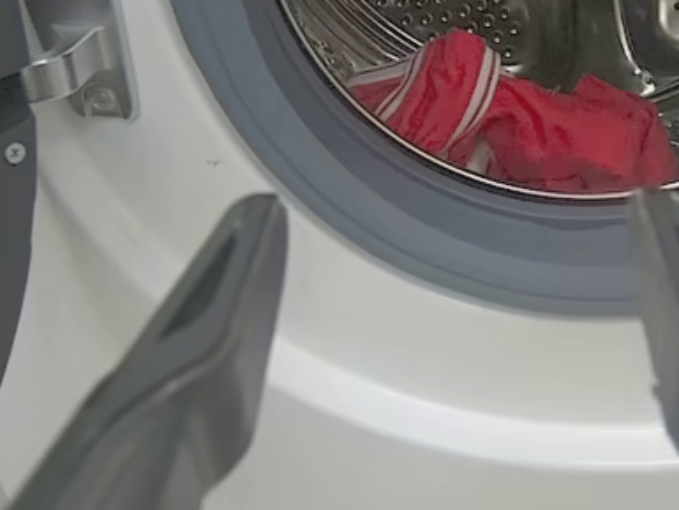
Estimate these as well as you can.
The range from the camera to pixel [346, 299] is 42.5 cm.
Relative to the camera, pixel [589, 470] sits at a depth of 43.2 cm.
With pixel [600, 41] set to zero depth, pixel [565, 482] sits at -27.0 cm.
